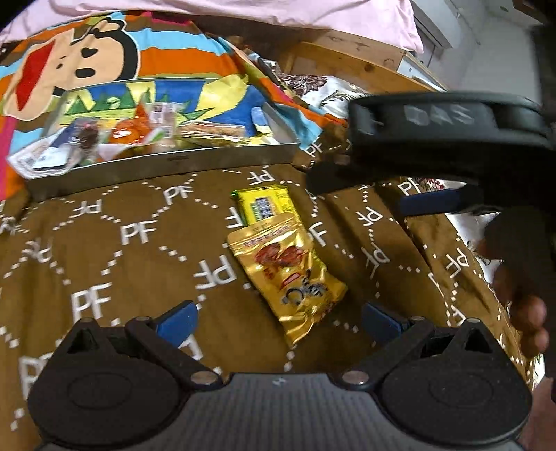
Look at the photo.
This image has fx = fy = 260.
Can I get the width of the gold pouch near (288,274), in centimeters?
5.4
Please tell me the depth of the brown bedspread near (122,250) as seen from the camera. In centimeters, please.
17.6
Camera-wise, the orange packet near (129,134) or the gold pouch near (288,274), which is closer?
gold pouch
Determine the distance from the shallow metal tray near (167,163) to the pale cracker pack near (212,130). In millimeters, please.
62
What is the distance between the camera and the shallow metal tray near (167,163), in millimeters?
254
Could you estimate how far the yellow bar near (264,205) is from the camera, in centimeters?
24.0
